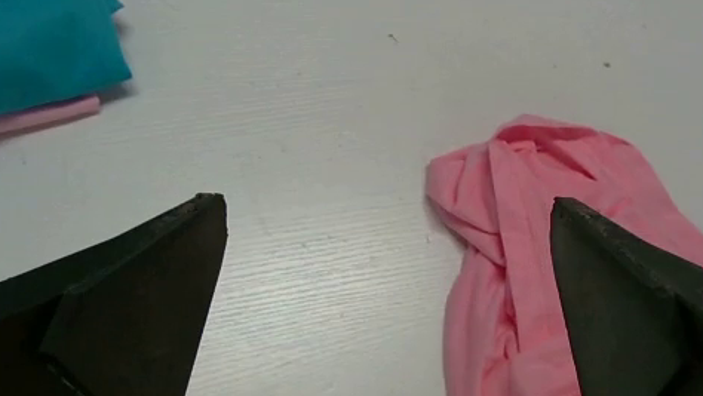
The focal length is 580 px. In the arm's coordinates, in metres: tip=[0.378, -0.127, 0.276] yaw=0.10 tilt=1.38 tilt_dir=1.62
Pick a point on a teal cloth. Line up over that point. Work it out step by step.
Teal cloth: at (28, 33)
Going straight down, the gripper lands at: (289, 355)
Gap right in the image ≈ -0.186 m
Gap up in the image ≈ 0.175 m
Image right, in the arm's axes = (cos(yaw), sin(yaw)) = (cos(0.10), sin(0.10)) = (0.995, 0.100)
Image up, in the arm's axes = (-sin(yaw), cos(yaw)) = (-0.100, 0.995)
Move = gap right * image right + gap up * image up = -0.186 * (0.995, 0.100) + 0.175 * (-0.100, 0.995) = (-0.203, 0.156) m
New position = tip + move = (0.378, -0.127) + (-0.203, 0.156) = (0.175, 0.029) m
Length of the move = sqrt((-0.203)^2 + 0.156^2) = 0.256 m
Lined up to begin with (within 0.02 m)? 0.256 >= 0.02, so no
